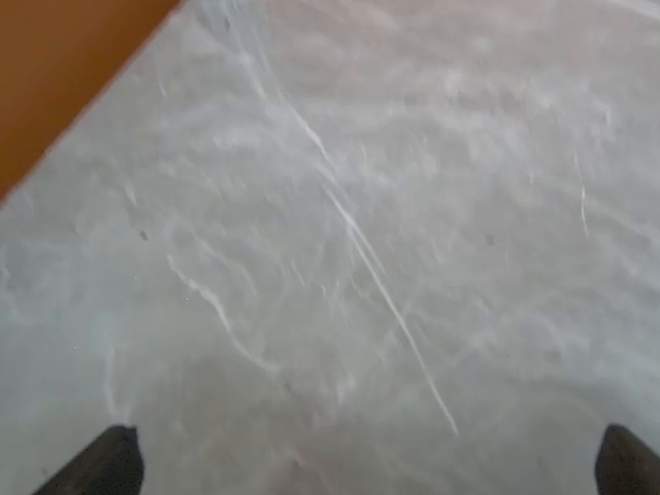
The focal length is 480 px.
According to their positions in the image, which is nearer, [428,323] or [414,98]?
[428,323]

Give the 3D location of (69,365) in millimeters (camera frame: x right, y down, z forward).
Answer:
(-105, 43, 212)

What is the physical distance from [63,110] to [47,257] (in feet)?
0.519

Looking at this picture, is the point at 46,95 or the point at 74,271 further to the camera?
the point at 46,95

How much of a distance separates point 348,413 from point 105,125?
24.8 cm

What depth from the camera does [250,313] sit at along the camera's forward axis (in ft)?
0.662

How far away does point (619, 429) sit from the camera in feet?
0.302

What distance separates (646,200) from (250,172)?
18.4 centimetres

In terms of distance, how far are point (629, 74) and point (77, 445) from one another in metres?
0.282

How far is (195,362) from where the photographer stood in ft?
0.645

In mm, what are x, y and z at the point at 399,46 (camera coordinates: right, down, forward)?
(44, -120, 288)

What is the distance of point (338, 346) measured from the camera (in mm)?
182

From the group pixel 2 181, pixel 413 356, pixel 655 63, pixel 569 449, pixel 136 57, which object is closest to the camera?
pixel 569 449

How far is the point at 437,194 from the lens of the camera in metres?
0.210

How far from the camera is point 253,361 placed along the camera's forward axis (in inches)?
7.44

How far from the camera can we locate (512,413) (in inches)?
5.99

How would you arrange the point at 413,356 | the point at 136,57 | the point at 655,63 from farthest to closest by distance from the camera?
the point at 136,57 > the point at 655,63 > the point at 413,356

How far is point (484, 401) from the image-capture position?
0.157 metres

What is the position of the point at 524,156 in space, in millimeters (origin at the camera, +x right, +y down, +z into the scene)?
(89, -39, 208)

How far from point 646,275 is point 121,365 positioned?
0.201 metres

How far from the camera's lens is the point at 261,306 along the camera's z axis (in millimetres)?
202

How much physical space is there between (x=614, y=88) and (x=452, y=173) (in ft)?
0.303

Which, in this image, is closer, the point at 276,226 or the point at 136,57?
the point at 276,226
